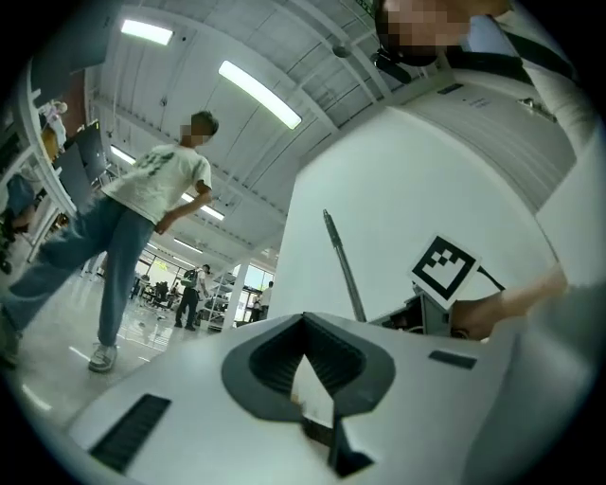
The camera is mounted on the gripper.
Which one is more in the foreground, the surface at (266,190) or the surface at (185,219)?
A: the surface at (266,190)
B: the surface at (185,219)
A
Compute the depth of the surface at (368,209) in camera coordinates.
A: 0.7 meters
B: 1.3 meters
A
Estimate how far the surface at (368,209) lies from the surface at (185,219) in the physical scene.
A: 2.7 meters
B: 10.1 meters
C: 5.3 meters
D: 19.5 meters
C
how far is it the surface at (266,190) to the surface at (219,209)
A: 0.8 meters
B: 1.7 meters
B
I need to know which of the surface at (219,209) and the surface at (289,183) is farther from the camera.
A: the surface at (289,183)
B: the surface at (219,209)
B
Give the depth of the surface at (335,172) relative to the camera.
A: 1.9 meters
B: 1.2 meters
B
